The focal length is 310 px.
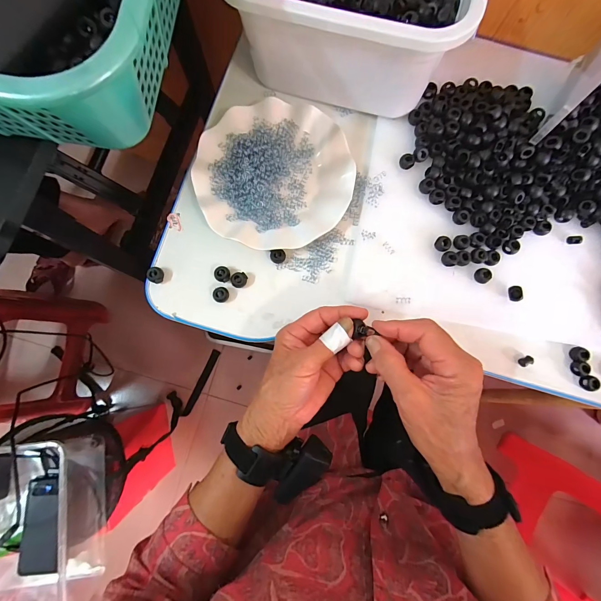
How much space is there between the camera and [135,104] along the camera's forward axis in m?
0.246

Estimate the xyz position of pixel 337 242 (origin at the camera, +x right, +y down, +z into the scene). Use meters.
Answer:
(0.044, -0.069, 0.372)

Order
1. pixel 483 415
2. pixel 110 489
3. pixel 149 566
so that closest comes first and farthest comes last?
pixel 149 566 < pixel 110 489 < pixel 483 415

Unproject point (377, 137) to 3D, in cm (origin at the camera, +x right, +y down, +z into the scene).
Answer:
(9.8, -20.7, 39.4)

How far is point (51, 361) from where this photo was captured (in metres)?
0.965

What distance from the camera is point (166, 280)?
361 millimetres

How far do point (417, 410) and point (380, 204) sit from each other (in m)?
0.240

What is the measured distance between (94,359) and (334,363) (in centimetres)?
84.7

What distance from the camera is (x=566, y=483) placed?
73.3 cm

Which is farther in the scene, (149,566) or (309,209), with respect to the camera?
(309,209)

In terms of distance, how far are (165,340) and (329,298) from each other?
29.72 inches

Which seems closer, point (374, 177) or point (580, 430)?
point (374, 177)

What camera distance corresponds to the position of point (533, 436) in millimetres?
1114

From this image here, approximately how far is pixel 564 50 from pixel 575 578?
1.331 metres

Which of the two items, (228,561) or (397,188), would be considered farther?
(397,188)

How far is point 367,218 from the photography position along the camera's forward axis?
370mm

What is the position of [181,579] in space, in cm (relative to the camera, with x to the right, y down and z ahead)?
(-10.5, 24.6, 27.3)

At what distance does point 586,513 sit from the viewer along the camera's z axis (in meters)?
0.905

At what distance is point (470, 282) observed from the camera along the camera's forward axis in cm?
35.9

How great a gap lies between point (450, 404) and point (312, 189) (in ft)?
0.911

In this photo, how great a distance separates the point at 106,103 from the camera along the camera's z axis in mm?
231

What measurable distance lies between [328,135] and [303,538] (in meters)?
0.424

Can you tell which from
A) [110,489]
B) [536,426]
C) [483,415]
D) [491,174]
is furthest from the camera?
[536,426]
